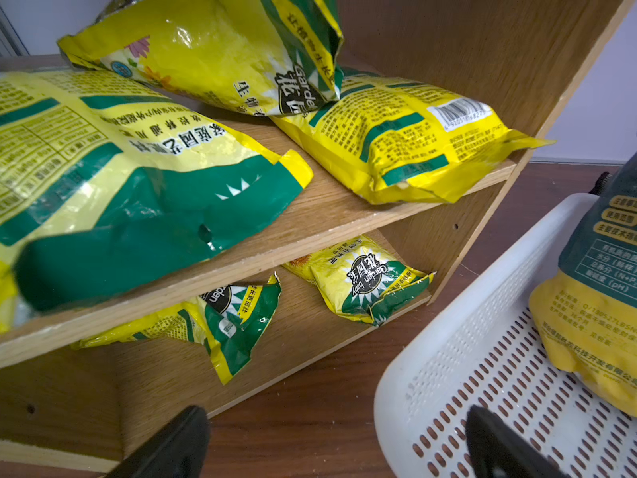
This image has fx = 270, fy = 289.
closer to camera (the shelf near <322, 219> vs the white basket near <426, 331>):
The shelf
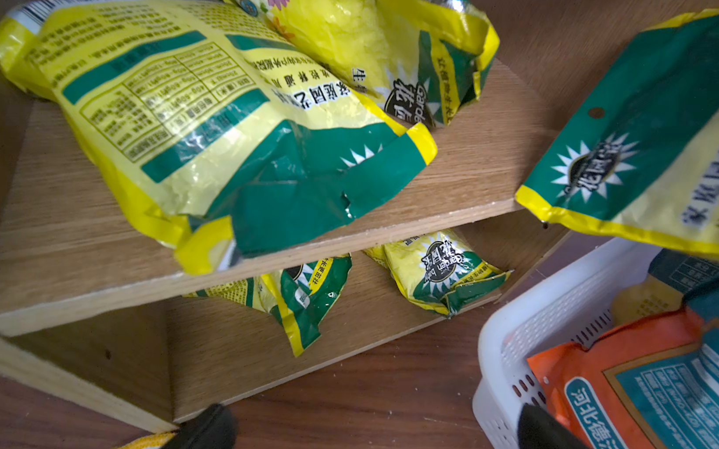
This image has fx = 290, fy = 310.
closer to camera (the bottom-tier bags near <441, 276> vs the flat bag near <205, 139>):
The flat bag
